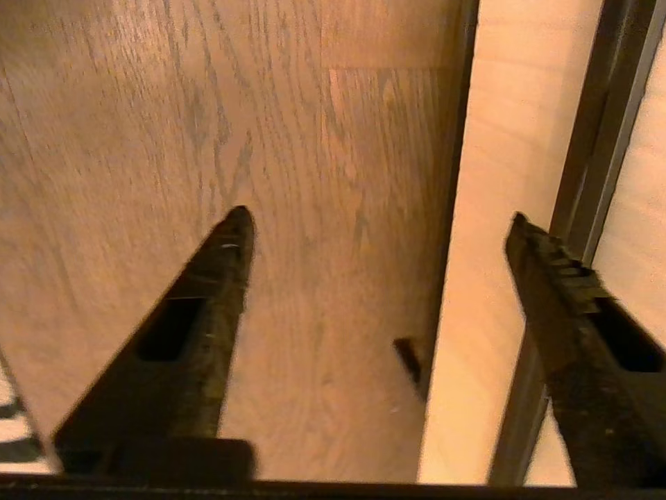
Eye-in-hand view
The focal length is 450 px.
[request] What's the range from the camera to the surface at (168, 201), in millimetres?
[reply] 442 millimetres
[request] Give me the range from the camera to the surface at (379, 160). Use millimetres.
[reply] 472 millimetres
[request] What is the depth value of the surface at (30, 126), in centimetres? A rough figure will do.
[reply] 39 centimetres
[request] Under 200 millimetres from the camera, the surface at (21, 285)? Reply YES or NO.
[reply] NO
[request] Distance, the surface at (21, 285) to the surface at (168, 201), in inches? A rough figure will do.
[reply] 7 inches
